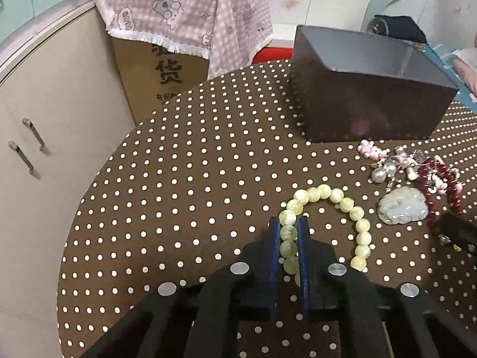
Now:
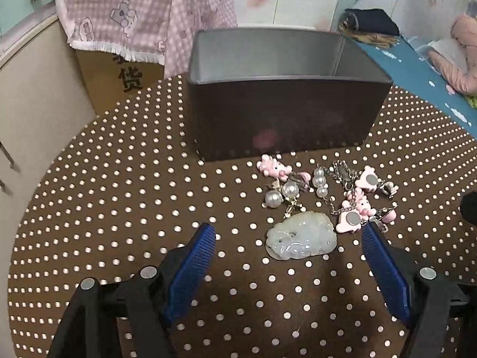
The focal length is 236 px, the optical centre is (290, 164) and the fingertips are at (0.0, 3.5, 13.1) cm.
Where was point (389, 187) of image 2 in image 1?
[455, 173]
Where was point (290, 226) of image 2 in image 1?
[395, 197]
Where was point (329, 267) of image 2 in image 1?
[423, 231]
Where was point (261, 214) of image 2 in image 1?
[369, 188]
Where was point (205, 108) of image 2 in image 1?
[323, 93]
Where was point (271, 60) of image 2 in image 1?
[359, 58]
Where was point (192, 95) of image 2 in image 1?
[314, 80]
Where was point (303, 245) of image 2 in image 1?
[407, 212]
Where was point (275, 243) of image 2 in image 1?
[387, 210]
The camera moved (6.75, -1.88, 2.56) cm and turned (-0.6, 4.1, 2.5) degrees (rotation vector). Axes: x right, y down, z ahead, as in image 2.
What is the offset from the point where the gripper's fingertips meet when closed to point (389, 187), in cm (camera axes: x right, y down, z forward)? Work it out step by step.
Match in image 1: (455, 173)
Lens distortion: too large to triangulate
Depth ~ 16.9 cm
Right of the camera ~ 7.6 cm
Down from the camera ~ 1.8 cm
From the fingertips = (right, down, depth) - fingertips = (7.6, 1.8, 16.9) - (0.0, 3.5, 13.1) = (7.6, -1.7, 3.8) cm
Between the fingers? no
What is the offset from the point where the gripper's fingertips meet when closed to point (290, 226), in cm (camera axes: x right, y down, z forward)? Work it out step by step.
Match in image 1: (395, 197)
Lens distortion: too large to triangulate
Depth ~ 14.1 cm
Right of the camera = (x - centre x) * depth / focal length = (290 - 290) * 14.1 / 236 = 0.0 cm
Down from the camera = (y - centre y) * depth / focal length = (226 - 164) * 14.1 / 236 = 3.7 cm
From the fingertips = (right, down, depth) - fingertips = (0.0, 3.7, 14.1) - (0.0, 3.5, 13.1) = (0.0, 0.2, 1.0) cm
Between the fingers? maybe
